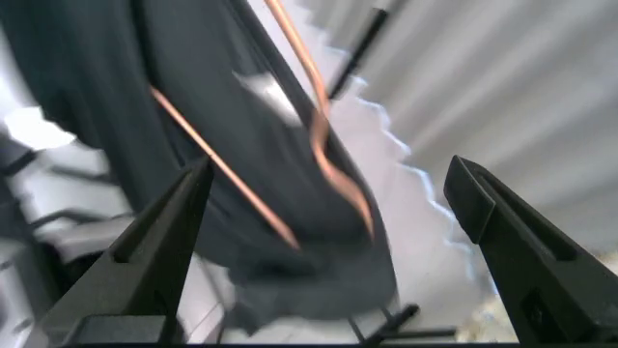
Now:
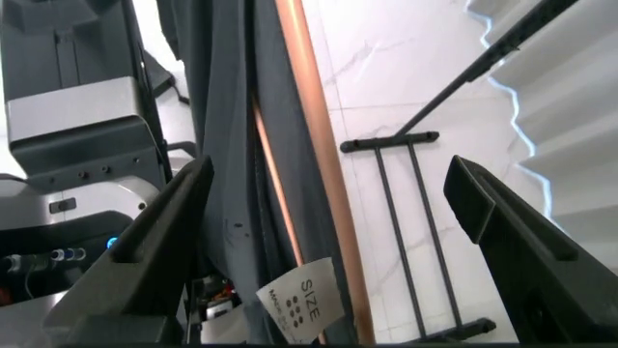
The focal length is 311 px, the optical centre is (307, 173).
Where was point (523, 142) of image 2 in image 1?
[398, 145]
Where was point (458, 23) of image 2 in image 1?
[320, 57]
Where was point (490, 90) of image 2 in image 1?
[359, 107]
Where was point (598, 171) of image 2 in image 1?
[453, 154]
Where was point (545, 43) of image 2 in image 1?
[388, 63]
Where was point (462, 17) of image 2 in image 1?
[322, 52]
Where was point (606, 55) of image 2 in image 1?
[430, 66]
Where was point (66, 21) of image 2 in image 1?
out of view
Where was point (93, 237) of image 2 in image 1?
out of view
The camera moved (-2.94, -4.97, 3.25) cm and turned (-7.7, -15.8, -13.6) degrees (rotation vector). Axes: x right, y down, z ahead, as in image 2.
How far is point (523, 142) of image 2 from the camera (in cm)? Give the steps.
In image 1: (398, 145)
Lens distortion: small
Without the rotation = (398, 145) rotated by (7.7, 15.8, 13.6) degrees = (515, 133)
Disparity in y = 133 - 142 = -9 px, too small to triangulate
Estimated depth ~ 132.5 cm
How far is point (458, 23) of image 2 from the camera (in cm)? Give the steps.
In image 1: (320, 57)
Lens distortion: small
Without the rotation = (320, 57) rotated by (7.7, 15.8, 13.6) degrees = (449, 15)
Disparity in x = 449 - 458 = -9 px, too small to triangulate
Estimated depth ~ 143.5 cm
